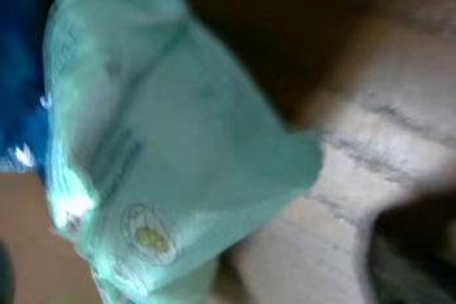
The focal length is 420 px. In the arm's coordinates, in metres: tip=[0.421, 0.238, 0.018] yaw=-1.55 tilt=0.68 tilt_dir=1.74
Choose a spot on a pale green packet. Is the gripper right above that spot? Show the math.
Pale green packet: at (152, 163)
Where the gripper would land: (174, 263)
Gap right in the picture ≈ -0.004 m
Gap up in the picture ≈ 0.027 m
Picture right, in the arm's axes = (cos(yaw), sin(yaw)) = (cos(-1.55), sin(-1.55)) = (0.021, -1.000)
Picture up, in the arm's axes = (-sin(yaw), cos(yaw)) = (1.000, 0.021)
Move = gap right × picture right + gap up × picture up = -0.004 × (0.021, -1.000) + 0.027 × (1.000, 0.021) = (0.027, 0.005) m
Goal = tip + move = (0.421, 0.238) + (0.027, 0.005) = (0.448, 0.243) m
Distance to move = √(0.027² + 0.005²) = 0.027 m
Lined up (within 0.02 m)? 0.027 ≥ 0.02, so no
